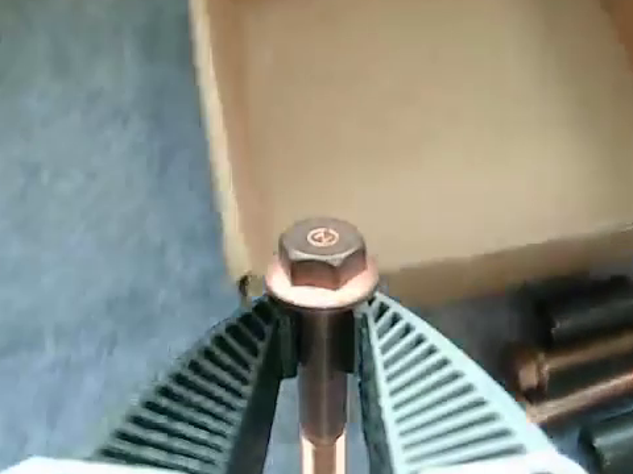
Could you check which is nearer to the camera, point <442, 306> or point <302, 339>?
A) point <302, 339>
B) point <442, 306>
A) point <302, 339>
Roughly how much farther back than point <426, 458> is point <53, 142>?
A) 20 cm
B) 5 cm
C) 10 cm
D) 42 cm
A) 20 cm
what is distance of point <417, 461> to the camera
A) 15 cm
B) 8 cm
B) 8 cm
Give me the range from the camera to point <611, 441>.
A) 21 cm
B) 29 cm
A) 21 cm
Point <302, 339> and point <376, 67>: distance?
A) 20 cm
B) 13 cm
A) 20 cm
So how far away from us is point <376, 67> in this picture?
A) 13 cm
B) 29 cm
B) 29 cm
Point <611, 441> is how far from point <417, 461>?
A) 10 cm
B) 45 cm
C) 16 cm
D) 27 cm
C) 16 cm
